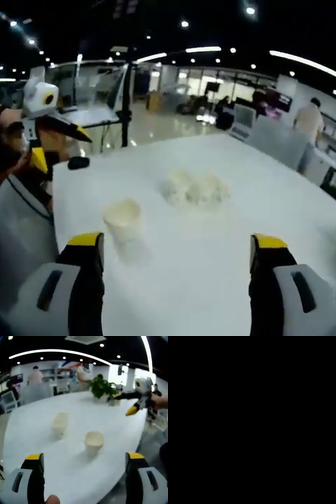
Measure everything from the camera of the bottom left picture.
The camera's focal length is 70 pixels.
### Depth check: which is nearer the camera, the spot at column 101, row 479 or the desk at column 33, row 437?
spot at column 101, row 479

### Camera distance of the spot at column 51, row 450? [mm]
304

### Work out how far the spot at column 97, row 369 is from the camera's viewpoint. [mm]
5260

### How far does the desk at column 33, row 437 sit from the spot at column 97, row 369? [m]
6.751

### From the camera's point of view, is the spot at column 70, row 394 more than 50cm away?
yes

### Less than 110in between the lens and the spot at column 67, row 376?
no

